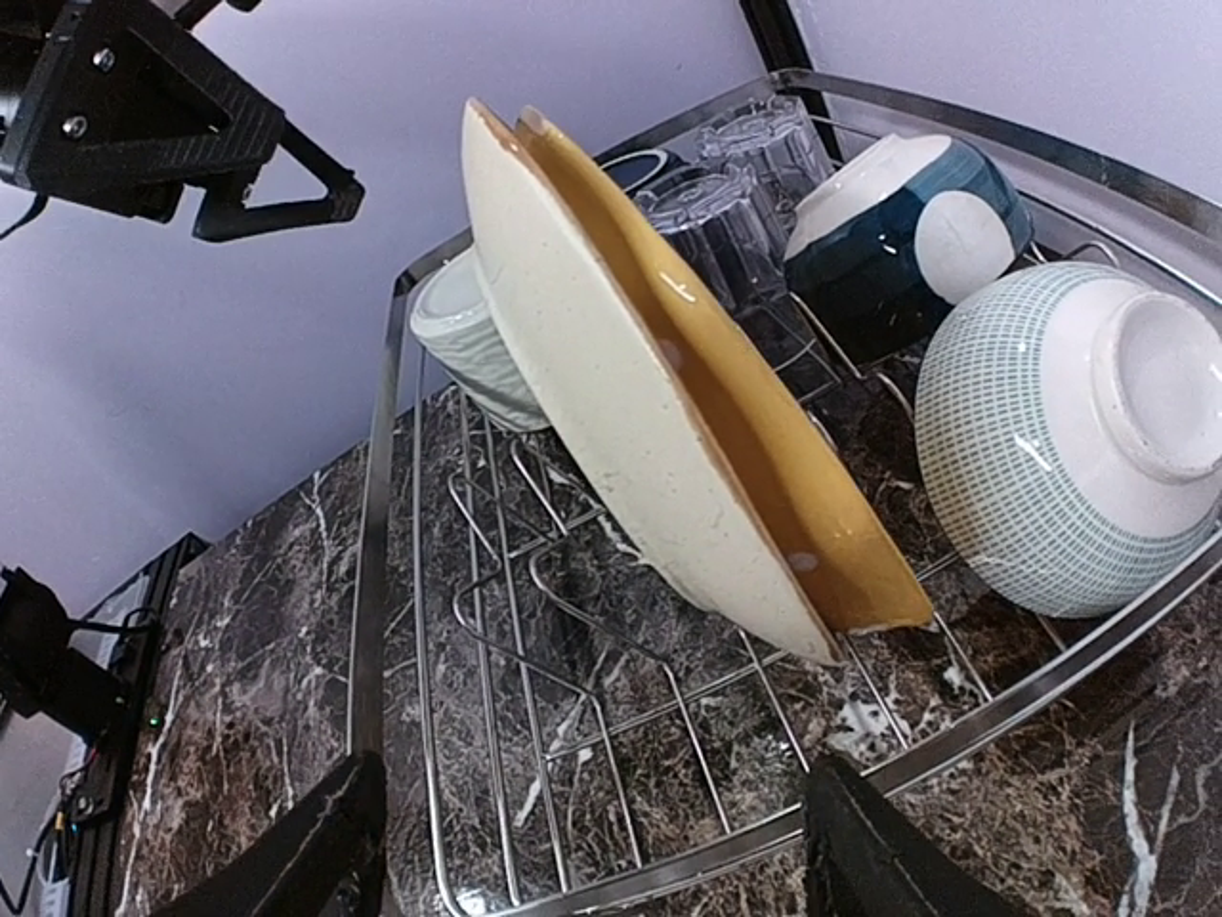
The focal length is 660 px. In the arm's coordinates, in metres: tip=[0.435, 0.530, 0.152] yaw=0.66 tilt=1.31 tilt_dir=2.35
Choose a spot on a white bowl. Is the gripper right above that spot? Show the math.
White bowl: at (1072, 383)
Going straight down, the gripper lands at: (769, 900)
Gap right in the picture: about 0.119 m
Gap up in the picture: about 0.075 m
Picture right, in the arm's axes = (cos(yaw), sin(yaw)) = (cos(0.66), sin(0.66)) = (0.790, 0.613)
Picture up, in the arm's axes = (-sin(yaw), cos(yaw)) = (-0.613, 0.790)
Move = gap right * picture right + gap up * picture up = 0.119 * (0.790, 0.613) + 0.075 * (-0.613, 0.790) = (0.048, 0.132) m
New position = tip + move = (0.435, 0.530) + (0.048, 0.132) = (0.483, 0.662) m
Length of the move = sqrt(0.048^2 + 0.132^2) = 0.140 m
Lined up (within 0.02 m)? 0.140 >= 0.02, so no
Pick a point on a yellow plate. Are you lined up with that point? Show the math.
Yellow plate: at (850, 568)
Going straight down, the gripper lands at: (769, 900)
Gap right in the picture: about 0.047 m
Gap up in the picture: about 0.037 m
Picture right, in the arm's axes = (cos(yaw), sin(yaw)) = (cos(0.66), sin(0.66)) = (0.790, 0.613)
Picture up, in the arm's axes = (-sin(yaw), cos(yaw)) = (-0.613, 0.790)
Move = gap right * picture right + gap up * picture up = 0.047 * (0.790, 0.613) + 0.037 * (-0.613, 0.790) = (0.014, 0.058) m
New position = tip + move = (0.435, 0.530) + (0.014, 0.058) = (0.449, 0.588) m
Length of the move = sqrt(0.014^2 + 0.058^2) = 0.060 m
Lined up (within 0.02 m)? 0.060 >= 0.02, so no
